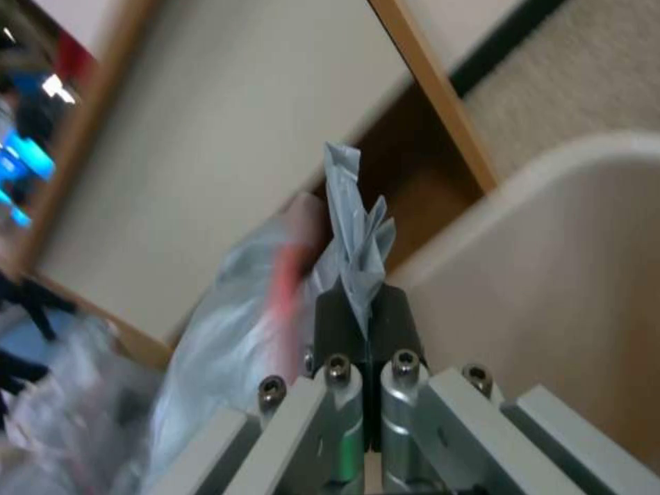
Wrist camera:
> Estimate the distance from the camera to the spot at pixel (648, 97).
A: 16.3 inches B: 149.4 inches C: 34.1 inches D: 71.4 inches
A
> Depth of the spot at pixel (381, 39) from the viewer?
A: 10.6 inches B: 6.3 inches
A
> The spot at pixel (648, 97) from the spot at pixel (563, 97), distance?
A: 3.9 inches B: 5.4 inches
A
